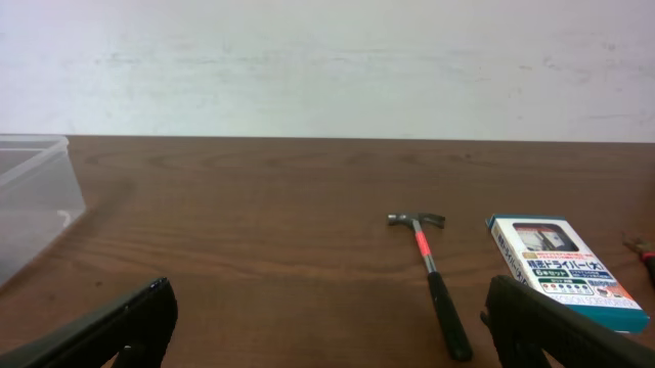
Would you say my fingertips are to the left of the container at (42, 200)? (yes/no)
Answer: no
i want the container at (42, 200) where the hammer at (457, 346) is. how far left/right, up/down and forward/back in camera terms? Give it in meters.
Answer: 0.401 metres to the right, then 0.105 metres down, then 0.098 metres back
